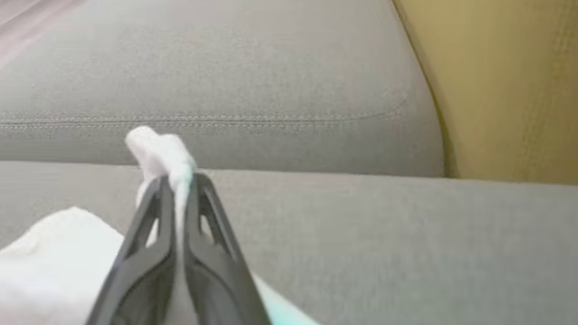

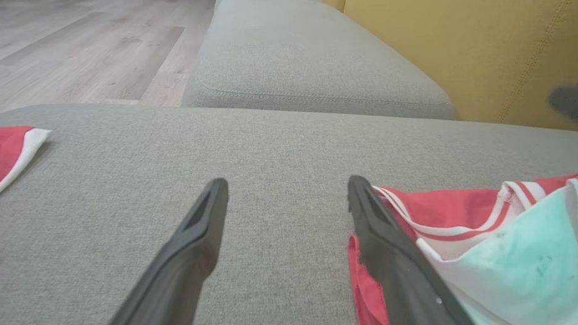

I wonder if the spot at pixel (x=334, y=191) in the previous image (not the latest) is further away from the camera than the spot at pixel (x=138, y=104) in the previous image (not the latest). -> no
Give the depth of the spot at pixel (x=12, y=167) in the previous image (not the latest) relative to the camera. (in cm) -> Estimated at 30.7 cm.
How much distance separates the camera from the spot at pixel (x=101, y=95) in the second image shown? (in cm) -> Its depth is about 118.6 cm.
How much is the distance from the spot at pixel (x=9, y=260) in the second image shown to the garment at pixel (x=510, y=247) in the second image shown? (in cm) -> Best guess: 30.0 cm.
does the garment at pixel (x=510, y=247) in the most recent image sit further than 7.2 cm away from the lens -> yes
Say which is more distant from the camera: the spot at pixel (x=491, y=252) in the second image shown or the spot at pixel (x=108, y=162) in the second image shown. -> The spot at pixel (x=108, y=162) in the second image shown is deeper.
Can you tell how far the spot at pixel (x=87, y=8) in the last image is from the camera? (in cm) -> Looks like 234.3 cm.
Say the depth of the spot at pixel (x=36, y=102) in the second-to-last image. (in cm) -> Close to 45.7 cm.
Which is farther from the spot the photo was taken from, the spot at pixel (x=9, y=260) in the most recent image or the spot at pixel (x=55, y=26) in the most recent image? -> Probably the spot at pixel (x=55, y=26) in the most recent image.
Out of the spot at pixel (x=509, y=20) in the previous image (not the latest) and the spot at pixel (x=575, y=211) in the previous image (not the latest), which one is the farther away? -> The spot at pixel (x=509, y=20) in the previous image (not the latest), it's more distant.
